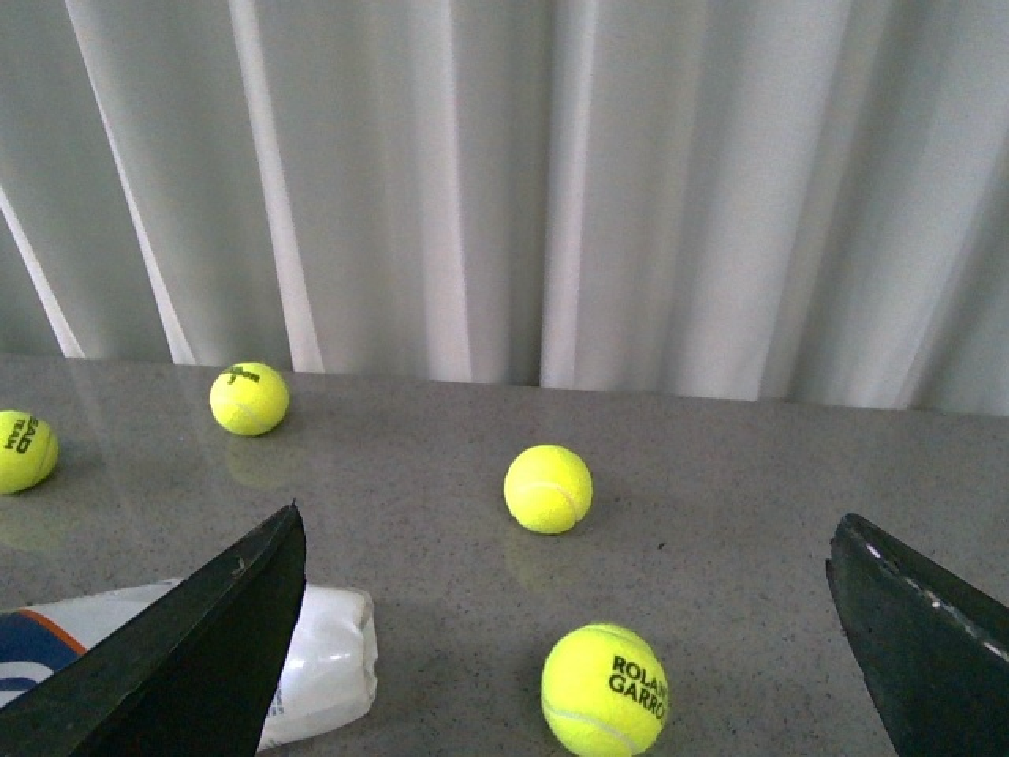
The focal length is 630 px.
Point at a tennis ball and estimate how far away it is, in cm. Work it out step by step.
Position in the image: (604, 678)
Edges: (543, 689), (667, 689)
Apparent span = 667 - 543 = 124 px
Physical span ≈ 6.4 cm
Distance from the camera = focal length · physical span / apparent span = 630 · 6.4 / 124 = 32.5 cm
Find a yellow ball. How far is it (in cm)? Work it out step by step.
Position in the image: (249, 398)
Edges: (210, 399), (287, 399)
Apparent span = 287 - 210 = 77 px
Physical span ≈ 6.8 cm
Distance from the camera = focal length · physical span / apparent span = 630 · 6.8 / 77 = 55.6 cm
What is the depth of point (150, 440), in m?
0.60
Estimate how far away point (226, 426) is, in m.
0.58
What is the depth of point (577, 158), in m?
0.55
